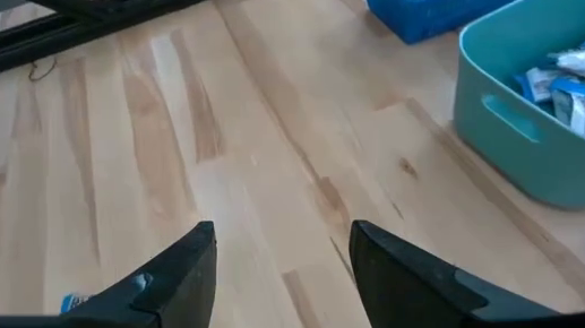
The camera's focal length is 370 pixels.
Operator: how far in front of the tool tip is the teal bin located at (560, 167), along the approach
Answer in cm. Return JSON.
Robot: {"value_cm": 11.5}
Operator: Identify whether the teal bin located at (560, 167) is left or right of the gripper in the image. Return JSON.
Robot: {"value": "right"}
